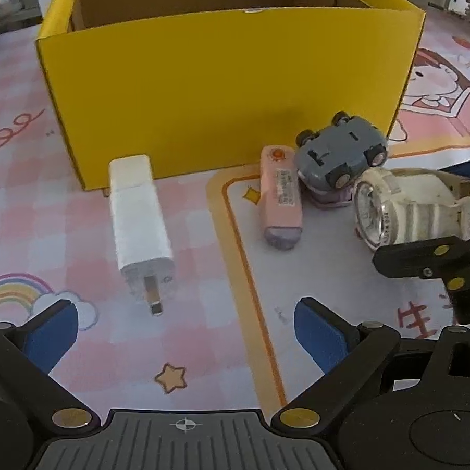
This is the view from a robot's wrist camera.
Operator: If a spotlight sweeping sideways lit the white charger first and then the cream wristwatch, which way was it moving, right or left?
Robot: right
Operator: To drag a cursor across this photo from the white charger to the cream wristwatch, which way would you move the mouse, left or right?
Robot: right
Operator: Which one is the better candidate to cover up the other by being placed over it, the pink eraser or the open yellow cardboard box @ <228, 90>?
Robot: the open yellow cardboard box
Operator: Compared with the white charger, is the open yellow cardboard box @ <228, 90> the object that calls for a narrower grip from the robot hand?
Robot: no
